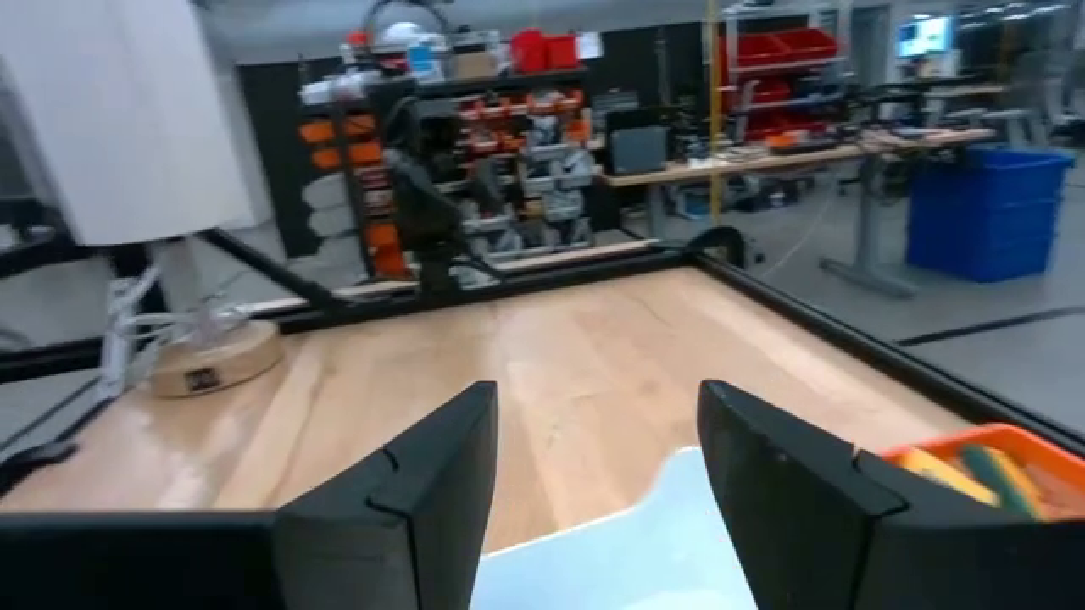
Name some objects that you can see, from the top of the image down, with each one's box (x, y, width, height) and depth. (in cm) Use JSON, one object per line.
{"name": "white lamp", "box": [0, 0, 281, 395], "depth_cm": 47.9}
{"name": "computer monitor", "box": [897, 17, 56, 42], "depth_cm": 425.2}
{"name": "red plastic bin", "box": [773, 27, 66, 34], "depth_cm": 470.3}
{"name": "red plastic bin", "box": [510, 29, 38, 44], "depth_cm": 225.2}
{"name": "red plastic bin", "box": [546, 34, 34, 35], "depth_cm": 226.6}
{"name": "red plastic bin", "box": [719, 34, 69, 34], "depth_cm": 465.4}
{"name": "wooden desk", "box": [600, 129, 393, 59], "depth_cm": 233.1}
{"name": "blue plastic bin", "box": [907, 147, 166, 134], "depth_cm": 263.5}
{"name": "wooden desk", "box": [0, 268, 965, 283], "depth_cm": 49.9}
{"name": "orange plastic bin", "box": [882, 424, 203, 67], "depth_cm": 27.3}
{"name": "light blue sheet", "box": [471, 447, 285, 163], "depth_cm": 26.9}

